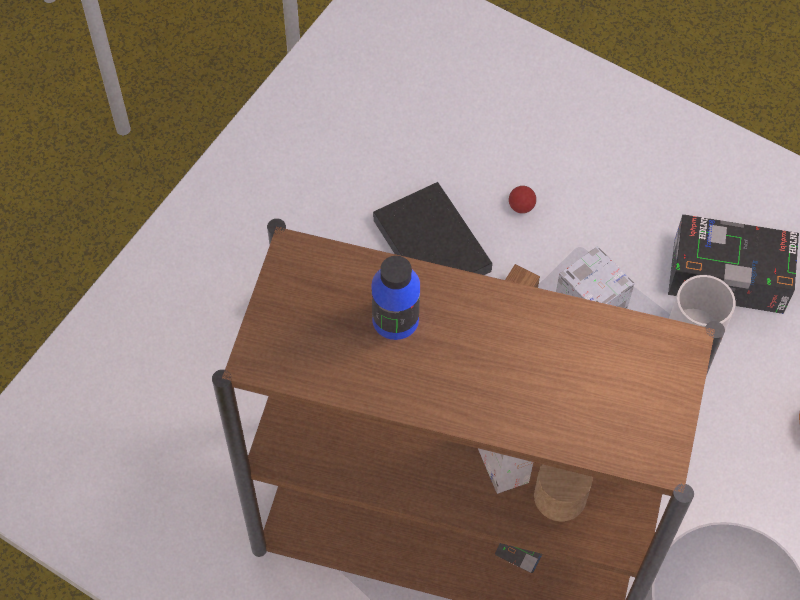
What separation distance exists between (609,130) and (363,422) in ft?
2.405

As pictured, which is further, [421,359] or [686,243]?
[686,243]

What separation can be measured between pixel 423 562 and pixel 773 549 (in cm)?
43.5

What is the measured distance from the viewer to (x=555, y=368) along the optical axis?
1.518m

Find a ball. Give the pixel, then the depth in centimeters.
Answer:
(522, 199), 216.2 centimeters

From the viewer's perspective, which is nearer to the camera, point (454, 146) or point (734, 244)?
point (734, 244)

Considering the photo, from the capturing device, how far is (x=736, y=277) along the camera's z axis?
2.067 m

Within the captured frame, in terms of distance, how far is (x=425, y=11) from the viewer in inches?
93.31

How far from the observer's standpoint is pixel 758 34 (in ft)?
10.371

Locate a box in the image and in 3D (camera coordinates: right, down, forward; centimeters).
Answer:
[737, 260], at (45.9, -5.4, 208.0)

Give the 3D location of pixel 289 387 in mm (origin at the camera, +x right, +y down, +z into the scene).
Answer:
(-109, 86, 1506)

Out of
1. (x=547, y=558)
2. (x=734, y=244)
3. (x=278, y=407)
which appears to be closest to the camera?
(x=278, y=407)

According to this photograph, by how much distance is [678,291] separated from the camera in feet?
6.652

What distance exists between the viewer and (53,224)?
9.613 feet

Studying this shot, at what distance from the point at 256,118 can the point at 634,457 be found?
1.003 metres

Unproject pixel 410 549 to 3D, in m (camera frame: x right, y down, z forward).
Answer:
(0.013, 0.315, 1.935)

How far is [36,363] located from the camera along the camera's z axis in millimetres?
2075

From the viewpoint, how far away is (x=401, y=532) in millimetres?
1946

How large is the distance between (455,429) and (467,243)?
686mm
